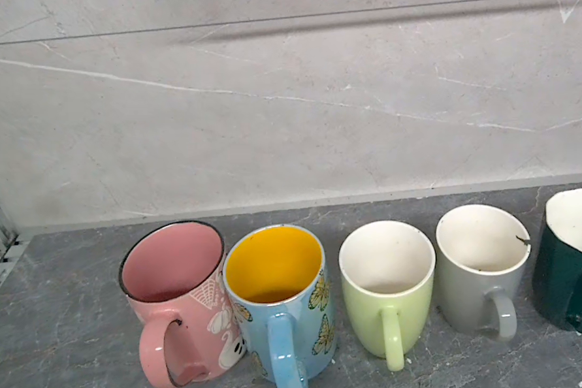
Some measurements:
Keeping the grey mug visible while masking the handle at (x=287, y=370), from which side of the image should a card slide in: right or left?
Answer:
left
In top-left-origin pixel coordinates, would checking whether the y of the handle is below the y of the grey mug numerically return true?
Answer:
no
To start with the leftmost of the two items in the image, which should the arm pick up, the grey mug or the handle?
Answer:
the handle
